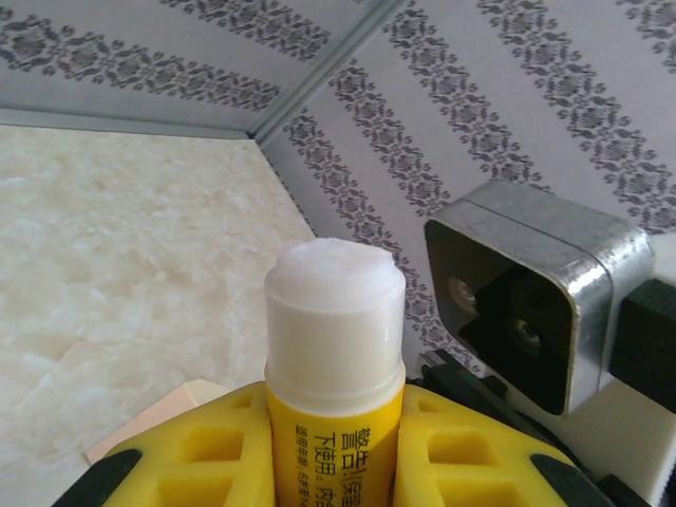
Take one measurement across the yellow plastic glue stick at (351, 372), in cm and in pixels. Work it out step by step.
True size ≈ 2.5 cm
Opposite edges: (265, 372), (404, 372)
Apparent size = 404 - 265 = 139 px
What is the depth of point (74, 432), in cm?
34.1
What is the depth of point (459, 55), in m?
0.677
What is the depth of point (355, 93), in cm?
77.2
